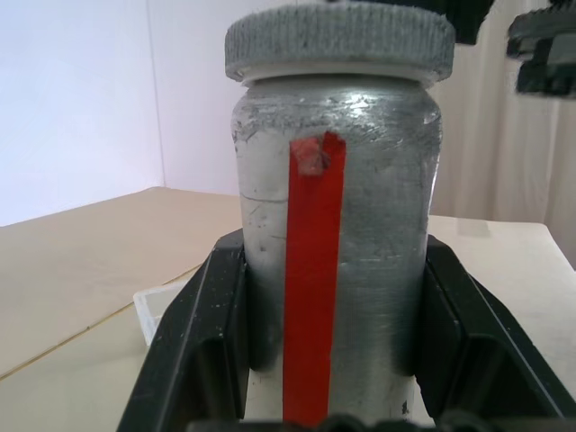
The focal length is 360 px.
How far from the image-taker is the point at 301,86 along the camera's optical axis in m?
0.062

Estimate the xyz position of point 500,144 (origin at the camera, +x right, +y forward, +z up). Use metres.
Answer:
(0.540, 0.908, 0.185)

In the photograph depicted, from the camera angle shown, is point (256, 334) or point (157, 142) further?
point (157, 142)

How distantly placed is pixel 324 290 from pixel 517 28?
0.118 meters

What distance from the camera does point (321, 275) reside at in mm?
65

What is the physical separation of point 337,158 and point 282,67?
1.9 cm

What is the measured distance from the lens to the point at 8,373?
0.834 feet

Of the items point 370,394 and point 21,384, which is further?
point 21,384

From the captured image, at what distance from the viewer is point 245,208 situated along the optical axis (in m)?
0.072

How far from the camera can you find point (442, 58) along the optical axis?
63 millimetres

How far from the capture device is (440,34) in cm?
6.1

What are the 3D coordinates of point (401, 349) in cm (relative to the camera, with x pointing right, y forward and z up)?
(2.3, 7.3, -2.8)

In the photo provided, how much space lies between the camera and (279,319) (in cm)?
7.1

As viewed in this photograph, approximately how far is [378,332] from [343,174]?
0.032 metres

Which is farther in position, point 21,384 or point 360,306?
point 21,384

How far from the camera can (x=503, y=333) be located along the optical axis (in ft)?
0.199

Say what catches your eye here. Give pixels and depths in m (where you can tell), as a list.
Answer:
- jar [337, 261]: 0.064 m
- clear box [155, 303]

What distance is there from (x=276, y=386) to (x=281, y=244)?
33 mm
